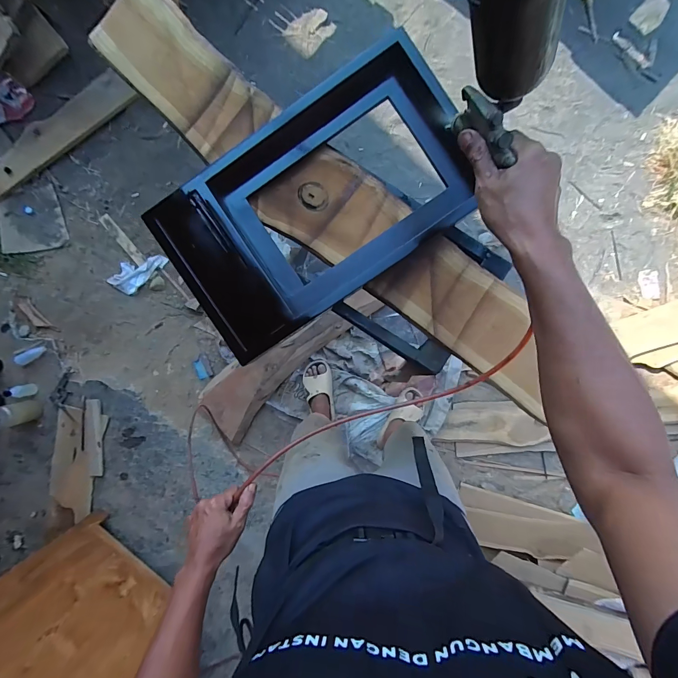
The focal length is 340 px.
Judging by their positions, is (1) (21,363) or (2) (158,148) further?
(2) (158,148)

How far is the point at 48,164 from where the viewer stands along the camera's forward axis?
50.72 inches

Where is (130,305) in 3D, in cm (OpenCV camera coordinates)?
(-80.0, -13.0, 131.0)

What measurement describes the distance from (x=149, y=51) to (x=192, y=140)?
16.8cm

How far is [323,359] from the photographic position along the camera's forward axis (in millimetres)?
1335

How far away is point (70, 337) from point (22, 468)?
1.628 feet

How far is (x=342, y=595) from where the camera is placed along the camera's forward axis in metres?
0.29

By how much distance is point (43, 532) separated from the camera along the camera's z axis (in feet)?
4.09

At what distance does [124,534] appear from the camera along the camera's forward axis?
48.16 inches

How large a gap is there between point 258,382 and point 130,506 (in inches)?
24.59

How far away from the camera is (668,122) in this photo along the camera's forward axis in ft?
4.23

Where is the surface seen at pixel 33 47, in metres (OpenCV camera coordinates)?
(-1.053, -1.002, 1.176)

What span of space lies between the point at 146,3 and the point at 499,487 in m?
1.66

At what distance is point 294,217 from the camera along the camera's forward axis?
1.971 feet

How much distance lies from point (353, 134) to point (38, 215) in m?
1.23

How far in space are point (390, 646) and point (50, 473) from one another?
1.49 metres

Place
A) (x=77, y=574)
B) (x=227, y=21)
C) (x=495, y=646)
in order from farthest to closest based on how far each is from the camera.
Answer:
(x=227, y=21), (x=77, y=574), (x=495, y=646)

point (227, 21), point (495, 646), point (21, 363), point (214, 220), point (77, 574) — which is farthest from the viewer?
point (227, 21)

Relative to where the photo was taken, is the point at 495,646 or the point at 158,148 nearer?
the point at 495,646

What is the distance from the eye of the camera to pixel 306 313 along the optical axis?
0.57 meters

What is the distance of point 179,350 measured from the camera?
4.362 feet

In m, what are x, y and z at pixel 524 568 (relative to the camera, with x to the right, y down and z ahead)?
(0.617, 0.765, 1.137)

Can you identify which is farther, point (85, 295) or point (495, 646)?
point (85, 295)
